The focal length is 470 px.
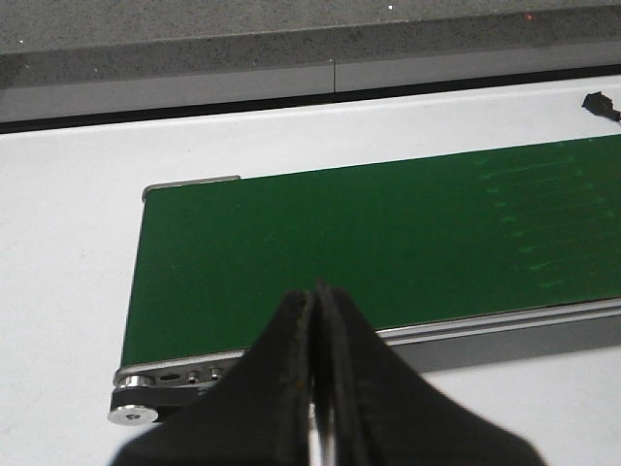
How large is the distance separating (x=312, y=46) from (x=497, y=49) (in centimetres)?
21.0

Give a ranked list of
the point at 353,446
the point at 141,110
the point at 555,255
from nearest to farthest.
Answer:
the point at 353,446 < the point at 555,255 < the point at 141,110

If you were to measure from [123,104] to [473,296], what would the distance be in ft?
1.459

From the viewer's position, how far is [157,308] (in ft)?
1.037

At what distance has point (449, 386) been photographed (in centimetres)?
34.1

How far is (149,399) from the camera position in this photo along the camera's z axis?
276mm

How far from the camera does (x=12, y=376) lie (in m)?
0.359

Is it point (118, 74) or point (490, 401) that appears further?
point (118, 74)

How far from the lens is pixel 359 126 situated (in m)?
0.541

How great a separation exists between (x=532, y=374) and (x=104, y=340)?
1.058ft

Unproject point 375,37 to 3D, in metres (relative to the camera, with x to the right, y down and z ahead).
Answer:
(0.069, -0.187, 0.514)

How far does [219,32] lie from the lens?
0.501 metres

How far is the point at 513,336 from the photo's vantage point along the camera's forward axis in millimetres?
361

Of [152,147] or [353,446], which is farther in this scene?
[152,147]

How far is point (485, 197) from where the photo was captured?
1.206ft

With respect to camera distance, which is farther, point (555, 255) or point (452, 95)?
point (452, 95)

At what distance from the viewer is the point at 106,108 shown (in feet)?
1.833

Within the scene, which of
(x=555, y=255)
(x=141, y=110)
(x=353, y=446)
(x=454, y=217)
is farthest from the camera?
(x=141, y=110)

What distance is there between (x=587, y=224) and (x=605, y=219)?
0.048ft

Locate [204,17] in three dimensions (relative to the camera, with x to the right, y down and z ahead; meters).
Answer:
(-0.116, -0.211, 0.521)

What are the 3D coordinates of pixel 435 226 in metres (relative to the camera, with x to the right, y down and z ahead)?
(0.091, 0.011, 0.351)

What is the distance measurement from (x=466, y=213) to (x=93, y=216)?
344 millimetres

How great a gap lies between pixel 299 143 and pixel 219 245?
0.691 ft
